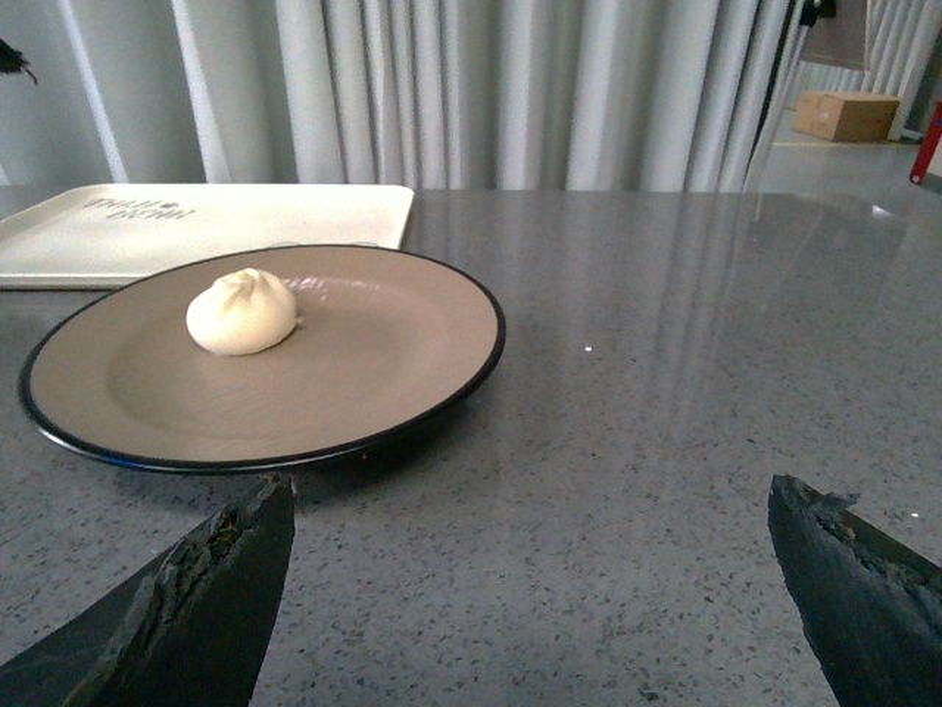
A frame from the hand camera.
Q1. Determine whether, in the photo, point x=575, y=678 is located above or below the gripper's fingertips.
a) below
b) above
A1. a

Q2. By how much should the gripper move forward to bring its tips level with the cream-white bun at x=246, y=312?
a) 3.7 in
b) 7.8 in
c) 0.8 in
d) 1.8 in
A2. b

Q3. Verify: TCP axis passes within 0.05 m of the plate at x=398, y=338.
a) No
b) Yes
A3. a

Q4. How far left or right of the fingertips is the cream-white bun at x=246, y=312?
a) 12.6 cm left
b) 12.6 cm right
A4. a

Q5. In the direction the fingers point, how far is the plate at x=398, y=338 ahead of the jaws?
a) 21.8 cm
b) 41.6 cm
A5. a

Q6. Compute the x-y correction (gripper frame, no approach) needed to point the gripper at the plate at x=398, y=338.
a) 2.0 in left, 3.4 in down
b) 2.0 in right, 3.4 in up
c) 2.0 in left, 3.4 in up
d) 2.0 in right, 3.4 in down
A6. a

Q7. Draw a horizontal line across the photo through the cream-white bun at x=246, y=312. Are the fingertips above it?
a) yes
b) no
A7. b

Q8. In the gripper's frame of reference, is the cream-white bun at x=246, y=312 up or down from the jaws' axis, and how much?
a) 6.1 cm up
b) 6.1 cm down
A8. b

